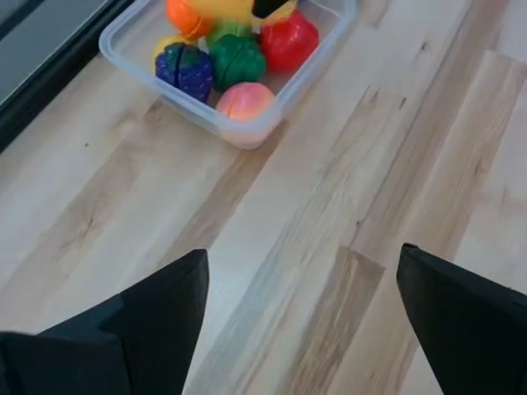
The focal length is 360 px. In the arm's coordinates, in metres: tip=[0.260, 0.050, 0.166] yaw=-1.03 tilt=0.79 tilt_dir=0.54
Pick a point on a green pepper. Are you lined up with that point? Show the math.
Green pepper: pixel (236, 54)
Going straight down, the gripper lands at: (281, 327)
Gap right in the picture ≈ -0.037 m
Gap up in the picture ≈ 0.211 m
Picture right, in the arm's axes = (cos(yaw), sin(yaw)) = (cos(-1.03), sin(-1.03)) = (0.515, -0.857)
Picture up, in the arm's axes = (-sin(yaw), cos(yaw)) = (0.857, 0.515)
Move = gap right × picture right + gap up × picture up = -0.037 × (0.515, -0.857) + 0.211 × (0.857, 0.515) = (0.162, 0.140) m
Goal = tip + move = (0.260, 0.050) + (0.162, 0.140) = (0.422, 0.190) m
Distance to move = √(0.162² + 0.140²) = 0.214 m
Lined up (within 0.02 m)? 0.214 ≥ 0.02, so no
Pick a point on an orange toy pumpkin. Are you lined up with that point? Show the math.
Orange toy pumpkin: pixel (192, 25)
Going straight down, the gripper lands at: (281, 327)
Gap right in the picture ≈ -0.076 m
Gap up in the picture ≈ 0.242 m
Picture right, in the arm's axes = (cos(yaw), sin(yaw)) = (cos(-1.03), sin(-1.03)) = (0.515, -0.857)
Picture up, in the arm's axes = (-sin(yaw), cos(yaw)) = (0.857, 0.515)
Move = gap right × picture right + gap up × picture up = -0.076 × (0.515, -0.857) + 0.242 × (0.857, 0.515) = (0.168, 0.190) m
Goal = tip + move = (0.260, 0.050) + (0.168, 0.190) = (0.428, 0.240) m
Distance to move = √(0.168² + 0.190²) = 0.254 m
Lined up (within 0.02 m)? 0.254 ≥ 0.02, so no
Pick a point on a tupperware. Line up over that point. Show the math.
Tupperware: pixel (131, 36)
Going straight down, the gripper lands at: (281, 327)
Gap right in the picture ≈ -0.132 m
Gap up in the picture ≈ 0.237 m
Picture right, in the arm's axes = (cos(yaw), sin(yaw)) = (cos(-1.03), sin(-1.03)) = (0.515, -0.857)
Picture up, in the arm's axes = (-sin(yaw), cos(yaw)) = (0.857, 0.515)
Move = gap right × picture right + gap up × picture up = -0.132 × (0.515, -0.857) + 0.237 × (0.857, 0.515) = (0.135, 0.235) m
Goal = tip + move = (0.260, 0.050) + (0.135, 0.235) = (0.395, 0.285) m
Distance to move = √(0.135² + 0.235²) = 0.271 m
Already lined up (within 0.02 m)? 0.271 ≥ 0.02, so no
